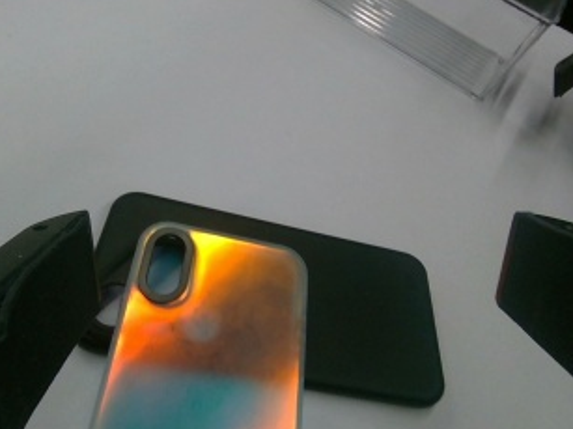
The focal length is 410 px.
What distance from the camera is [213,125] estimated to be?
245 millimetres

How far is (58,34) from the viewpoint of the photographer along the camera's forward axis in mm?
249

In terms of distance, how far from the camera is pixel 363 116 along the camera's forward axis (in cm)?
29.3

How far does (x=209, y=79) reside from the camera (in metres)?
0.268

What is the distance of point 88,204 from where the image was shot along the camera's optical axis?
19.0 cm

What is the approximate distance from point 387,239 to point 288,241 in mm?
66

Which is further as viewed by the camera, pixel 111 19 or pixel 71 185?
pixel 111 19

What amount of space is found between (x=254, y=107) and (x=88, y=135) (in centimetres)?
10.5

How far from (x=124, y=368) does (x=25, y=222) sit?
0.292 feet

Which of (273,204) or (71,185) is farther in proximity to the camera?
(273,204)

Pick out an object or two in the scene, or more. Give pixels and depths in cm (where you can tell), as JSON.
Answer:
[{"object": "black case", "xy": [344, 310], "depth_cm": 19.0}, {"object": "orange case", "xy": [208, 338]}]

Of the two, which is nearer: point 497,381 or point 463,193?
point 497,381

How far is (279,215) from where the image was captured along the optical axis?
0.729 ft

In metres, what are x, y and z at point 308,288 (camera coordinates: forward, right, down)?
(0.191, 0.010, 0.035)

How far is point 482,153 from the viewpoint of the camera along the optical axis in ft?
1.016

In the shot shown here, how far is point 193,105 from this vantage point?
0.817 ft

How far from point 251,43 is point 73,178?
6.84 inches

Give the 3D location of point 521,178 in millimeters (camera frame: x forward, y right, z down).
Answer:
(308, 170, -26)
